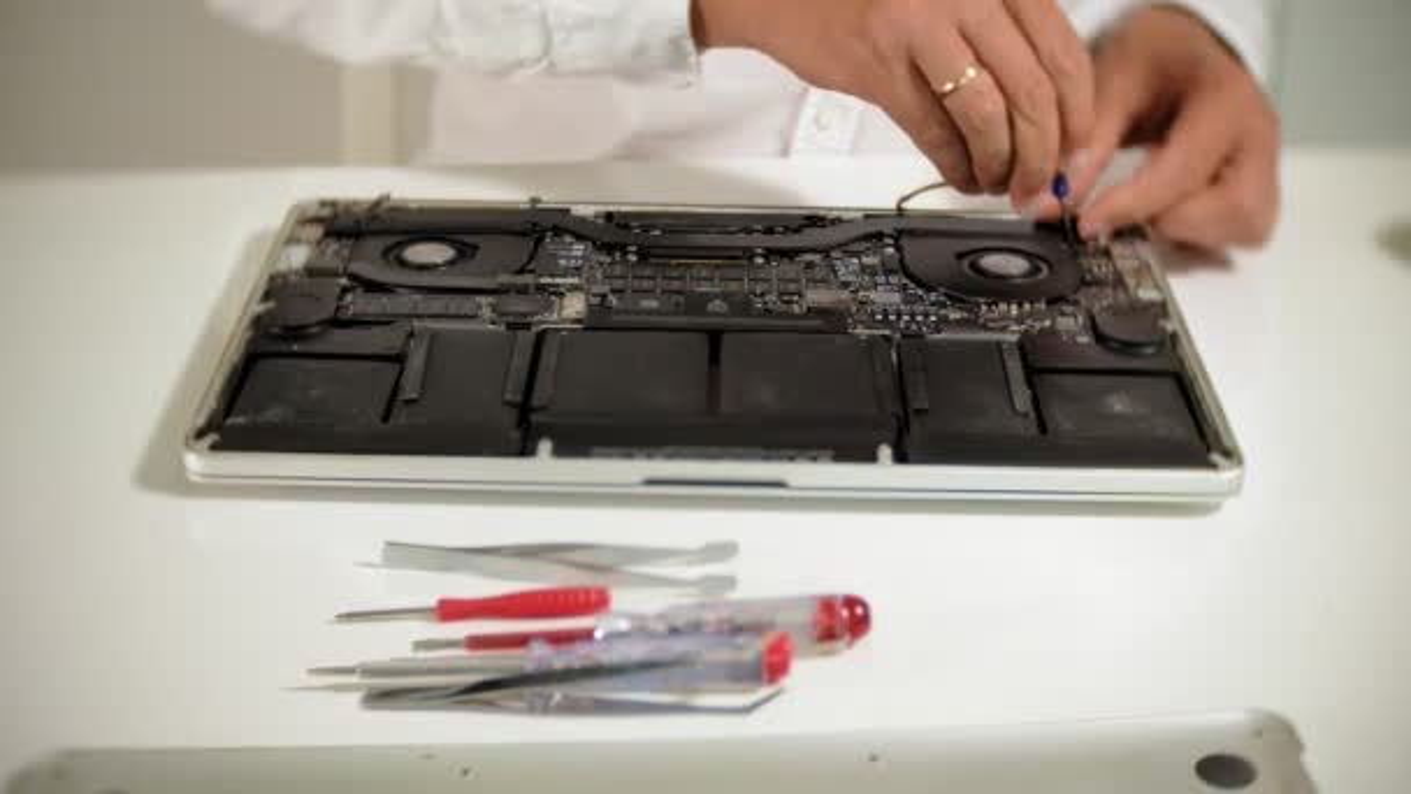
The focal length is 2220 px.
The photo places the metal tweezers located at (x=569, y=565) at a depth of 722mm.
Between the laptop located at (x=715, y=356) and pixel (x=54, y=237), the one that comes first in depth is the laptop located at (x=715, y=356).
The distance separating the repair tool located at (x=711, y=618) and the metal tweezers located at (x=569, y=565) is roughly 54mm.
The distance between the camera and the repair tool located at (x=711, y=618) comes out to 698mm.
The z-distance from the camera to the red handled screwdriver located at (x=500, y=607) is 701mm.
Between pixel (x=720, y=386) and pixel (x=1326, y=305), the one lying at greater depth is pixel (x=1326, y=305).
